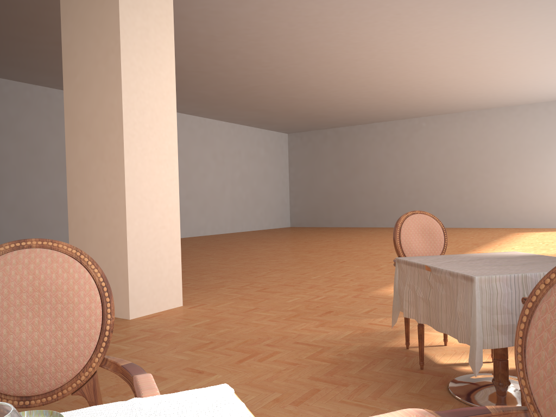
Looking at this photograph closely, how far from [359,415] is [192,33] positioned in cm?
756

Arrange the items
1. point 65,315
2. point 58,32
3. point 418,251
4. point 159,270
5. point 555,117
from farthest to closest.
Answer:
1. point 555,117
2. point 58,32
3. point 159,270
4. point 418,251
5. point 65,315

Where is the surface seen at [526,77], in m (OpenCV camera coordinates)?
(6.23, -3.43, 12.04)

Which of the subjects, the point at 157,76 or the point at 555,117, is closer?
the point at 157,76

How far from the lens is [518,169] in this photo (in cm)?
1571

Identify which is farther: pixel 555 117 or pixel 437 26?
pixel 555 117

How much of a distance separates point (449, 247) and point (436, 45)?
405 centimetres

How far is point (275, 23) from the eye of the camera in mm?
7997

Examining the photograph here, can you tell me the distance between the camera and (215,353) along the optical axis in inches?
129

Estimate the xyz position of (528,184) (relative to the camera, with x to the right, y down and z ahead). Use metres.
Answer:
(8.10, -0.97, 15.55)

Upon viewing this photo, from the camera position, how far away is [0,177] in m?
10.8

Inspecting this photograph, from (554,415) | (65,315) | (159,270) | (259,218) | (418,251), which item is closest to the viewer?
(554,415)

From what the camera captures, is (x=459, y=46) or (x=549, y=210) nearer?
(x=459, y=46)

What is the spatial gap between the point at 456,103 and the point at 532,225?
4.64 meters

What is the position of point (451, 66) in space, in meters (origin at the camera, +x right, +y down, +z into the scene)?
(3.92, -3.34, 10.87)

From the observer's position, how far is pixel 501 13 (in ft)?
25.7

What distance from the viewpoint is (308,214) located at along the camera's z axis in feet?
66.4

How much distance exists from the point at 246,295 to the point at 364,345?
2209 millimetres

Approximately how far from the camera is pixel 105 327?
1.23m

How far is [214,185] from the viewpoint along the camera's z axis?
54.9ft

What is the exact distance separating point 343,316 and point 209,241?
32.0 ft

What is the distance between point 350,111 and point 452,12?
8.12 metres

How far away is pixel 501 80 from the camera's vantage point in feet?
40.4
